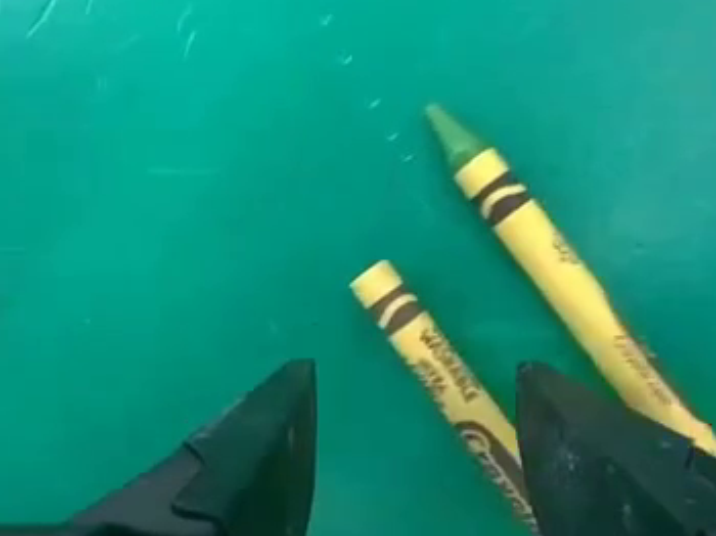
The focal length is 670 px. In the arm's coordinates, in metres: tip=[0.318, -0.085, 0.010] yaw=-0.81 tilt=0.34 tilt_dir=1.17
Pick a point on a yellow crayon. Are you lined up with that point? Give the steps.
Yellow crayon: pixel (541, 248)
Going straight down, the gripper lands at: (422, 377)
Gap right in the picture ≈ 0.021 m
Gap up in the picture ≈ 0.023 m
Picture right, in the arm's axes = (cos(yaw), sin(yaw)) = (cos(-0.81), sin(-0.81)) = (0.689, -0.724)
Picture up, in the arm's axes = (-sin(yaw), cos(yaw)) = (0.724, 0.689)
Move = gap right · picture right + gap up · picture up = 0.021 · (0.689, -0.724) + 0.023 · (0.724, 0.689) = (0.031, 0.001) m
Target = tip + move = (0.318, -0.085) + (0.031, 0.001) = (0.349, -0.084) m
Distance to move = √(0.031² + 0.001²) = 0.031 m
Lined up (within 0.02 m)? 0.031 ≥ 0.02, so no
